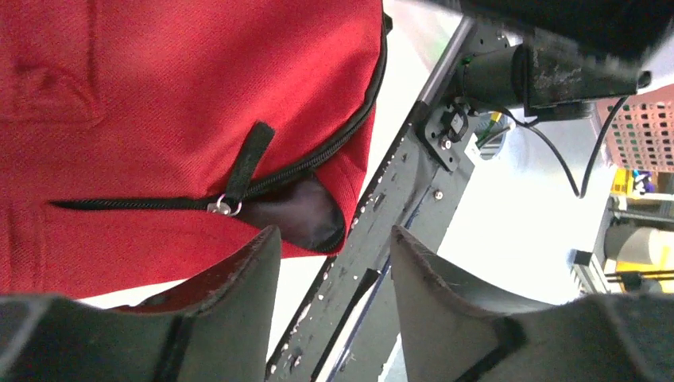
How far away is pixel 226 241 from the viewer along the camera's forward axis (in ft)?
0.613

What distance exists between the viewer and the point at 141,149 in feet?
0.509

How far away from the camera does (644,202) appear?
2825 millimetres

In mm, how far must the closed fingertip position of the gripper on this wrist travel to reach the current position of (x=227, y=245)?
71

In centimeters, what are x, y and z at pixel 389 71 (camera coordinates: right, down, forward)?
(4.8, -11.4, 32.2)

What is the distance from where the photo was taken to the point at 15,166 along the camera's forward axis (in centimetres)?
12.9

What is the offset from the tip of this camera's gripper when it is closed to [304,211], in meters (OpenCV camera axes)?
(-0.019, -0.007, 0.052)

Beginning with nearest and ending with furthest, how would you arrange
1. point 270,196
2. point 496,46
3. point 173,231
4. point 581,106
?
point 173,231, point 270,196, point 581,106, point 496,46

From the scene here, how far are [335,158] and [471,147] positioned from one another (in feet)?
0.811

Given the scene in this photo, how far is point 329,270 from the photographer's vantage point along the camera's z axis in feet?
0.957

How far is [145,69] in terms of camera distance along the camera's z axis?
0.152 metres

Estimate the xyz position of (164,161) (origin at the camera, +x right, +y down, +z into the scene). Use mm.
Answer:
(-83, -15, 162)

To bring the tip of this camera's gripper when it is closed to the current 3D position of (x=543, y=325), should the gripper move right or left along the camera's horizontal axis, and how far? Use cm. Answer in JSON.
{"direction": "right", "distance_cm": 2.7}

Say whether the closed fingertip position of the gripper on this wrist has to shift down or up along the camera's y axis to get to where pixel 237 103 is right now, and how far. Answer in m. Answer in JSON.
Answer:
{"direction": "up", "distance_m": 0.066}

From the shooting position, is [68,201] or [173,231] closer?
[68,201]

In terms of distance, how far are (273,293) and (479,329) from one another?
0.087 m

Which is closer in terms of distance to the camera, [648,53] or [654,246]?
[648,53]

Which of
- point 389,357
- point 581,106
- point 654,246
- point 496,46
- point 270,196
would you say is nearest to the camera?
point 270,196

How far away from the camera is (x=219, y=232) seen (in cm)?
18.3

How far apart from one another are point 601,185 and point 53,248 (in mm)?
879

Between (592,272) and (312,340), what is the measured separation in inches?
23.79

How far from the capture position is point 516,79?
0.320 metres

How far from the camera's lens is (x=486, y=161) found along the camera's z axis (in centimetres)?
43.1

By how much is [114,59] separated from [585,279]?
2.588 feet

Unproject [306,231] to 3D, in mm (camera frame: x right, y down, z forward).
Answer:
(-19, 23, 198)

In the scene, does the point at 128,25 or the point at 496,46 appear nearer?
the point at 128,25
